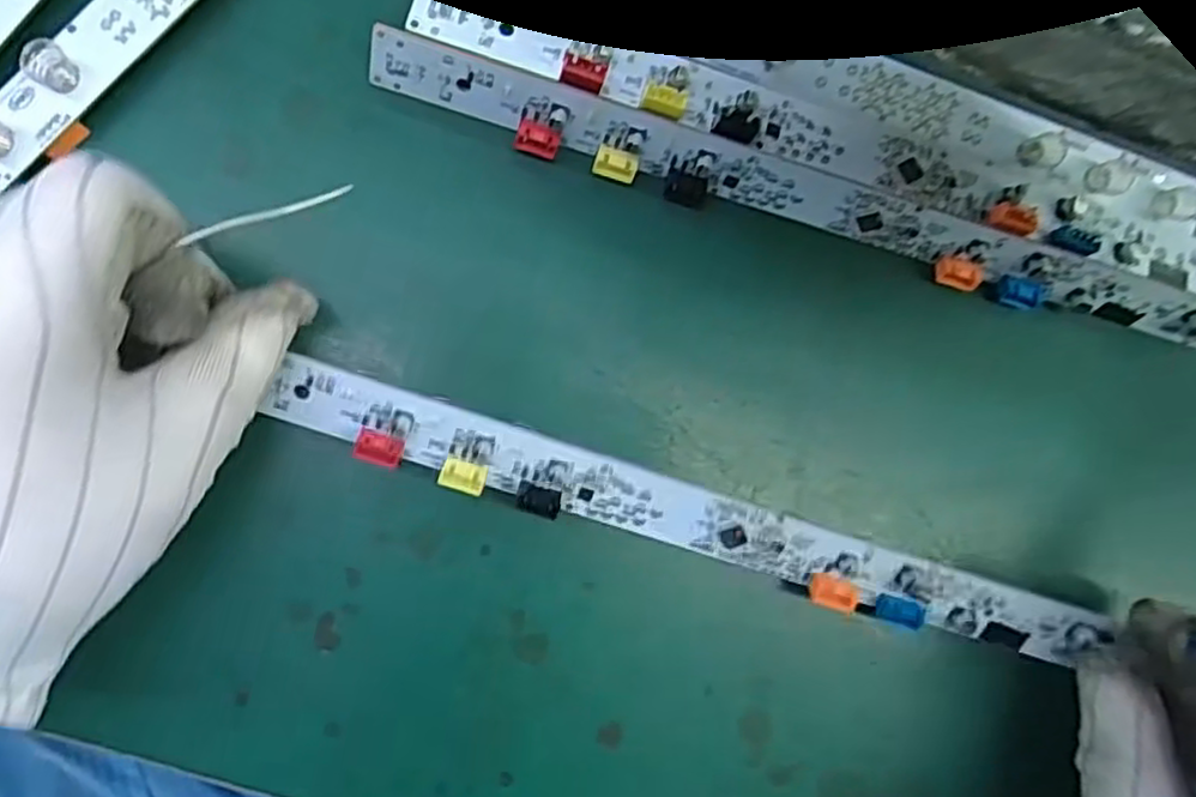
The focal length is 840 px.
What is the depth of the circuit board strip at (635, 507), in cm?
24.8
